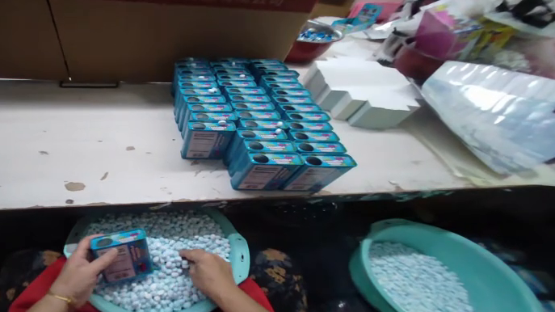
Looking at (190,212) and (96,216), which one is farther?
(190,212)

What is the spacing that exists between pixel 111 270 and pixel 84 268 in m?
0.063

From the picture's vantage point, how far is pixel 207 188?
429 mm

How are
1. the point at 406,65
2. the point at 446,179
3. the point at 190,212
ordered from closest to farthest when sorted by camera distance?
the point at 190,212, the point at 446,179, the point at 406,65

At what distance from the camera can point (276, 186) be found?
468mm

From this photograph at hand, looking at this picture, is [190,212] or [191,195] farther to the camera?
[190,212]

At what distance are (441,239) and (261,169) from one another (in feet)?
1.949

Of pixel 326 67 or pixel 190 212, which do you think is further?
pixel 326 67

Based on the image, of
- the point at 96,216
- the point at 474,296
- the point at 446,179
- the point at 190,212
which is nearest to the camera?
the point at 96,216

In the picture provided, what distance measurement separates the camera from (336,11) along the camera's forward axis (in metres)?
1.583

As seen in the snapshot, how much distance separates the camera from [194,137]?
16.46 inches

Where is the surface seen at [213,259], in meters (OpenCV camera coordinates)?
(-0.090, 0.215, 0.376)

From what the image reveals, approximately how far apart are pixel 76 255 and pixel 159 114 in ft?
1.396

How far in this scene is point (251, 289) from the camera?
0.409m

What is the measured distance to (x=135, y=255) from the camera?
1.015 feet

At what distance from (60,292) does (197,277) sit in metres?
0.195

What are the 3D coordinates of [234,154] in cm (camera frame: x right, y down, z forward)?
(-6.9, -0.4, 45.1)

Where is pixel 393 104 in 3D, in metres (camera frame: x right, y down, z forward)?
(0.225, -0.140, 0.724)

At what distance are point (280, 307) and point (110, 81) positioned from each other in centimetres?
72.8

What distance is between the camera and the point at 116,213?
410 mm

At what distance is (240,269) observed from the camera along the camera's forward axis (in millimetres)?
438

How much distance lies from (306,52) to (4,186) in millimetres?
974

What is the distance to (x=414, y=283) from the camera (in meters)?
0.734
